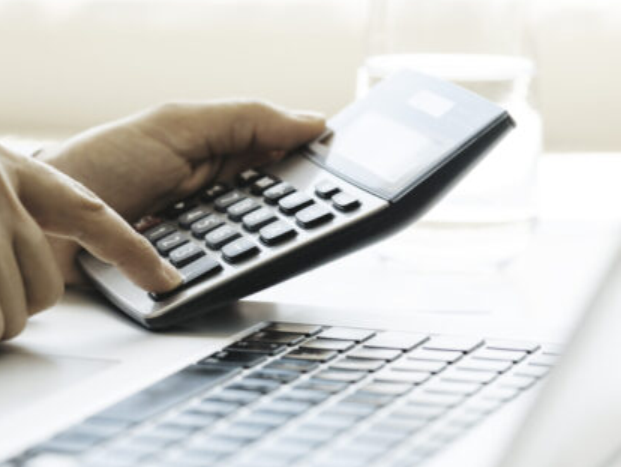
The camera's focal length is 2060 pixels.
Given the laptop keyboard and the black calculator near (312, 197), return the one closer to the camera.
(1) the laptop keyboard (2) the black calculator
(1)

